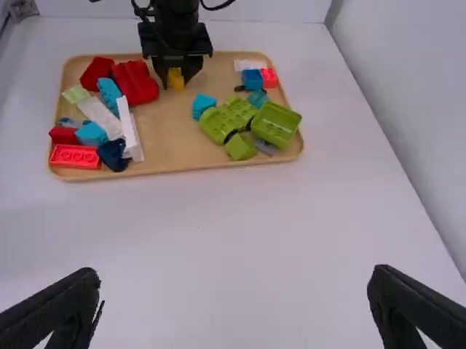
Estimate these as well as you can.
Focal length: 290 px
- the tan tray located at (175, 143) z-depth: 44 cm
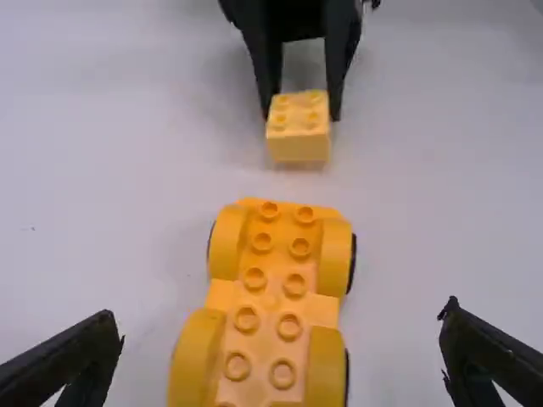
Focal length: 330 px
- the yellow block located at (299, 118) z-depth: 17 cm
